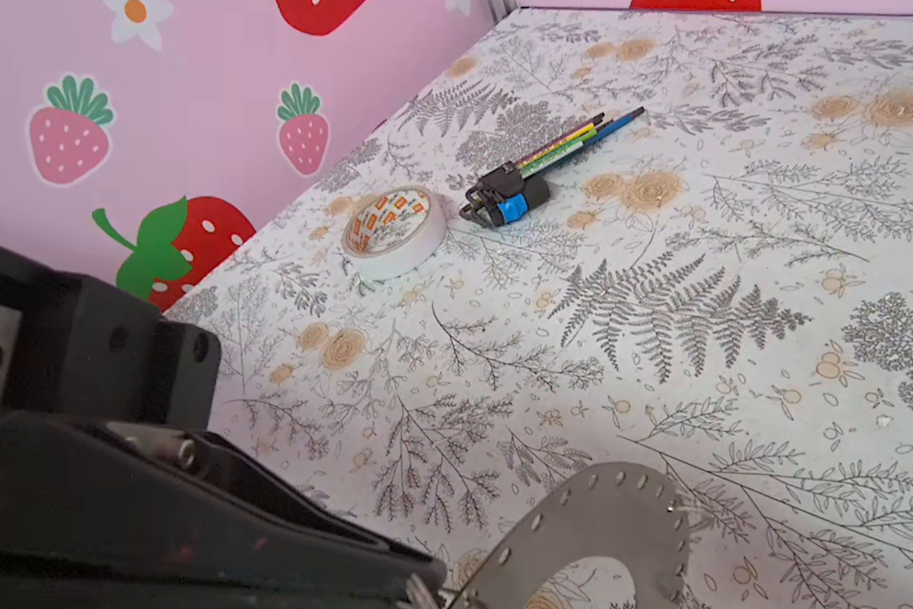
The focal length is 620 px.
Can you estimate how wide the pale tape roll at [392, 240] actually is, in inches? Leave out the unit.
3.5
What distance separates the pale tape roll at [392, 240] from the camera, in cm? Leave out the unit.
53.4
